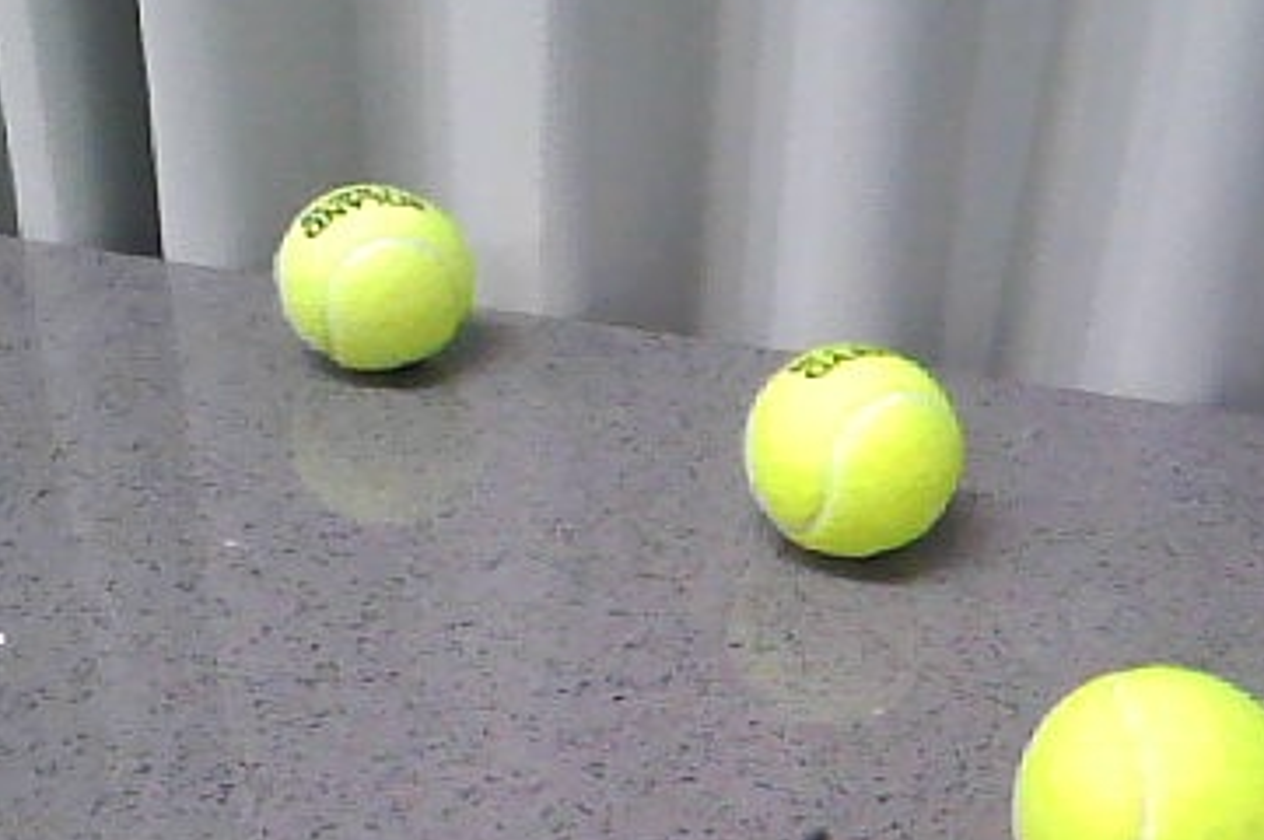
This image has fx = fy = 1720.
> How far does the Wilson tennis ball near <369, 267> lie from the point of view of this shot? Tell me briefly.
The camera is 598 mm from the Wilson tennis ball near <369, 267>.
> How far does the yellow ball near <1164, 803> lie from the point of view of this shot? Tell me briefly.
The camera is 369 mm from the yellow ball near <1164, 803>.
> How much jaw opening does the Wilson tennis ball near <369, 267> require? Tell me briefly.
It's about 69 mm across.
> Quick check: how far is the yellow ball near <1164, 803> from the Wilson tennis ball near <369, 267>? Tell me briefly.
I'd say 353 mm.
